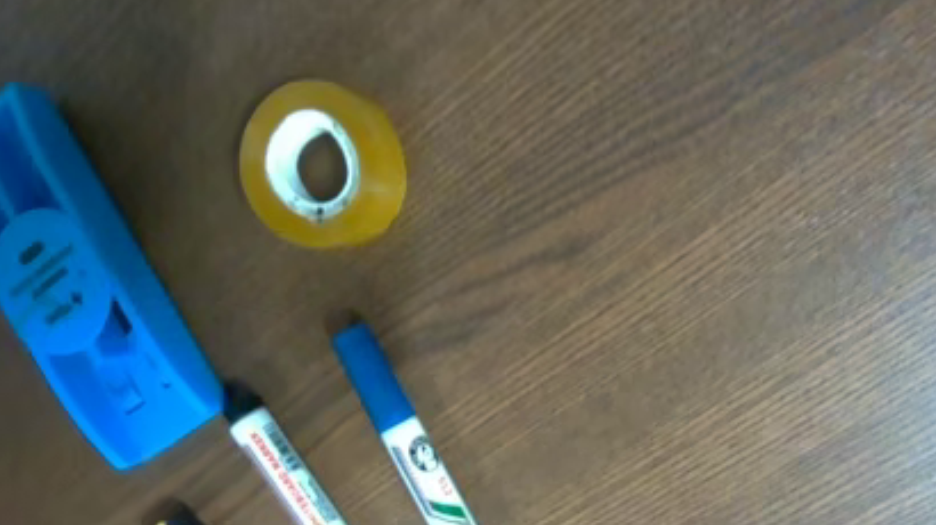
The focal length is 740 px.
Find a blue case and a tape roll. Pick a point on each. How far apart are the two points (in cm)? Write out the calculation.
Blue case: pixel (83, 300), depth ≈ 27.2 cm
Tape roll: pixel (311, 110), depth ≈ 24.8 cm
Offset in the image plane ≈ 11.0 cm
Depth offset = 27.2 - 24.8 = 2.4 cm
Straight-line distance = √(offset in the image plane² + depth offset²) = √(11.0² + 2.4²) = 11.3 cm
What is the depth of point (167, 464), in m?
0.305
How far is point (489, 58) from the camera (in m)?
0.251
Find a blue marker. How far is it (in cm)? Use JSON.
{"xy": [357, 348], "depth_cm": 26.4}
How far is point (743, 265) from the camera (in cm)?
23.9
